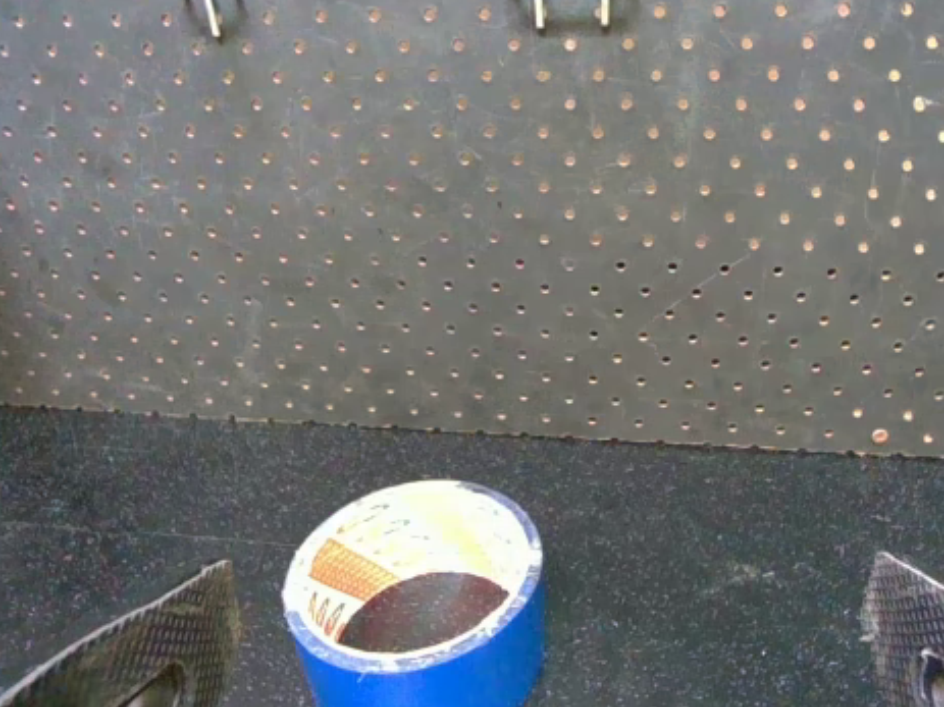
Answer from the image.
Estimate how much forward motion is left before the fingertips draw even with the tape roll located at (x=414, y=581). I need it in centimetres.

14

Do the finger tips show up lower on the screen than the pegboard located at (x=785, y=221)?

yes

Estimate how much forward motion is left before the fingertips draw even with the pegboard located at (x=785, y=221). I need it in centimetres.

24

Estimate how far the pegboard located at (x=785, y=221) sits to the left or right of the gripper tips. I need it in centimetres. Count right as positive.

10

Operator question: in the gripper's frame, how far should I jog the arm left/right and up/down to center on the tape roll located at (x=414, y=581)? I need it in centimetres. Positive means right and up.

(-6, -15)

